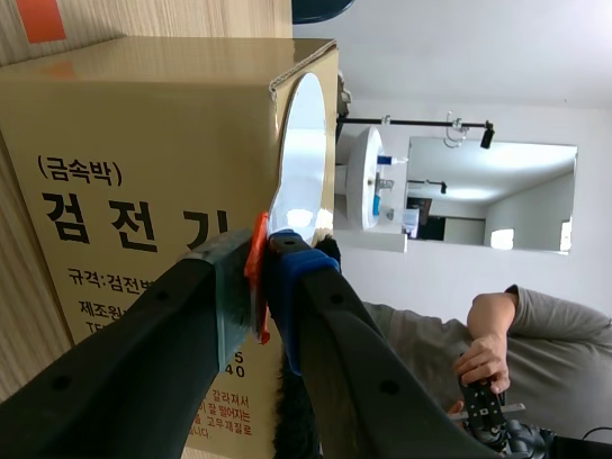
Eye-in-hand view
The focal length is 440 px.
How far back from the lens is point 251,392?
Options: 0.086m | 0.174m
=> 0.174m
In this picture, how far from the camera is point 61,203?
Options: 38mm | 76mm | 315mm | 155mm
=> 155mm
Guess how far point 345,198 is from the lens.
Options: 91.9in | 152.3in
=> 91.9in
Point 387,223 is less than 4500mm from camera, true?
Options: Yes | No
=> Yes
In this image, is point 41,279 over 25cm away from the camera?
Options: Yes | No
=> No
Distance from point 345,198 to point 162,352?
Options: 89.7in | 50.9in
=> 89.7in
